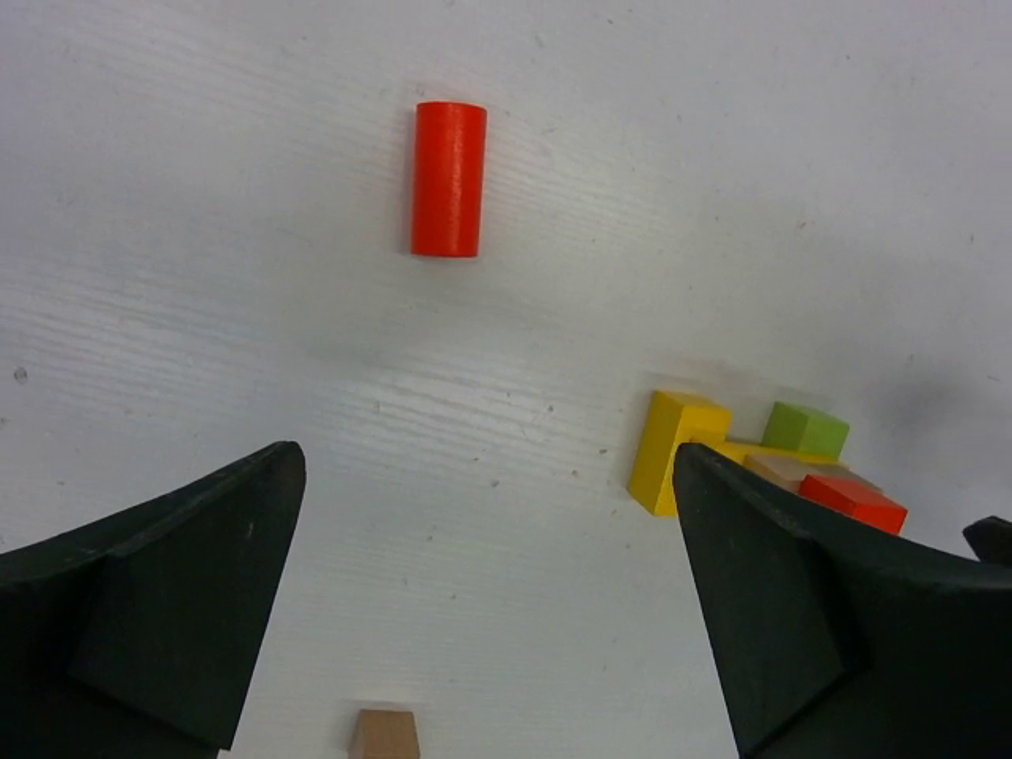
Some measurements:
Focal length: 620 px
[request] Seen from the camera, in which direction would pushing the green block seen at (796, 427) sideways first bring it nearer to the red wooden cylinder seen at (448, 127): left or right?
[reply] left
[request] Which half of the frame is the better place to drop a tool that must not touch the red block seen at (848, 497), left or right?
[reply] left
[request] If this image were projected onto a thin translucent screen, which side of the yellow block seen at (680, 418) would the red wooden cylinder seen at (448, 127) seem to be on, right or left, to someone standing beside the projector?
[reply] left
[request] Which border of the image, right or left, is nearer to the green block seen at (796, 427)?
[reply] right
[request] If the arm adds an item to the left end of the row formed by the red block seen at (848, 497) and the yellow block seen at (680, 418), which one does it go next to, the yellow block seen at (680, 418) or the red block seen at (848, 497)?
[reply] the yellow block
